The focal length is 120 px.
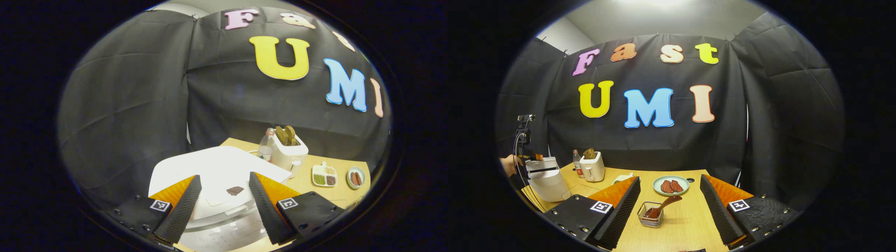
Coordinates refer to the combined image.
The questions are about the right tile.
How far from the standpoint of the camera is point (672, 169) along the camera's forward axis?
80.6 cm

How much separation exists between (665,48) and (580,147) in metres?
1.191

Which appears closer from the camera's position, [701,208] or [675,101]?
[701,208]

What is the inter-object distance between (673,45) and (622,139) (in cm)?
97.6

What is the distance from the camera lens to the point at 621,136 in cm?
79.4

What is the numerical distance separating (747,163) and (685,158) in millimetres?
468

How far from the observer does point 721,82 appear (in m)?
0.804

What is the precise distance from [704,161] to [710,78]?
70.7 centimetres

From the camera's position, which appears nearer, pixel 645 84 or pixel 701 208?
pixel 701 208

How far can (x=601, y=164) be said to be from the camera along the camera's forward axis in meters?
0.659

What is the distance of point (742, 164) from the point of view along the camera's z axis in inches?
29.98

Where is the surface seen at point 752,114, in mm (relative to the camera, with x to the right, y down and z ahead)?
(580, -90, 703)

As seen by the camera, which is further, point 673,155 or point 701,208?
point 673,155

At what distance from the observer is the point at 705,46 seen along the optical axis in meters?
0.813

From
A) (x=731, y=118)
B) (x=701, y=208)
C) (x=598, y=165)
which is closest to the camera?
(x=701, y=208)

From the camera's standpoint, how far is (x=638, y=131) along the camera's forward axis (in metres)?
0.798

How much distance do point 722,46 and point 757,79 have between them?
1.655 feet

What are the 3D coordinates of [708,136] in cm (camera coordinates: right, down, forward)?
(25.8, 8.3, 80.8)

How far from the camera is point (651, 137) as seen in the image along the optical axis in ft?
2.630

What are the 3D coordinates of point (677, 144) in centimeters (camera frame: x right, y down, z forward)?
(3.7, 14.1, 80.5)

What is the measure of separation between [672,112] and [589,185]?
0.781 m

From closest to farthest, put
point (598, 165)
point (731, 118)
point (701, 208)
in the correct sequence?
point (701, 208) < point (598, 165) < point (731, 118)

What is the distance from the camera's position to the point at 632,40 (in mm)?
785
